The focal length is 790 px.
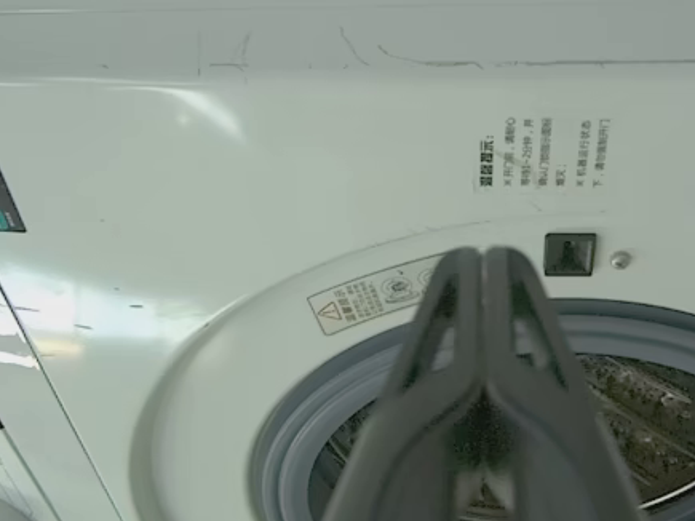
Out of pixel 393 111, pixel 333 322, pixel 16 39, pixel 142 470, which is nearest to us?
pixel 393 111

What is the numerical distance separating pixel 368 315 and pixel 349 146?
0.358 feet

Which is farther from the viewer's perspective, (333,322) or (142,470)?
(142,470)

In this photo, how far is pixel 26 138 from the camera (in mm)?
308

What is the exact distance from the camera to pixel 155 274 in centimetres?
34.4

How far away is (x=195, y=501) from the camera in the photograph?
487 mm

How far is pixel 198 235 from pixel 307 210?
4.7cm

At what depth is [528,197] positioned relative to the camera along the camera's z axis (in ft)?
0.96

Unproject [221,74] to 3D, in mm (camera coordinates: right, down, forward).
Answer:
(-43, -65, 281)

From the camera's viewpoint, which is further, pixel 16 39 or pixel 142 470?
pixel 142 470

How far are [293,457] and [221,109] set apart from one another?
0.748ft

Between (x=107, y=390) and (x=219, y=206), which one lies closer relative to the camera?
(x=219, y=206)

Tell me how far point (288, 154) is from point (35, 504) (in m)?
0.30

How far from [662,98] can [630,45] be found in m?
0.02

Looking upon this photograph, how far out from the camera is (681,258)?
1.077 ft

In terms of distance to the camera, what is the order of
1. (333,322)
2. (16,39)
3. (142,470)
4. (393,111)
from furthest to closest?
1. (142,470)
2. (333,322)
3. (16,39)
4. (393,111)

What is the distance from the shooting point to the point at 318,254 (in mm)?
326

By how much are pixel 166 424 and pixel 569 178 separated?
256 millimetres

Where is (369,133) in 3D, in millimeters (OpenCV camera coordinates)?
(8, -46, 285)

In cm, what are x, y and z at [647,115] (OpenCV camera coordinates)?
(10.6, -5.2, 26.5)

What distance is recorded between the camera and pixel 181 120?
0.29 metres

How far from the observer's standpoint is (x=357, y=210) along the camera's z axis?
308mm

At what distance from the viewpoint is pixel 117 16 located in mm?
320
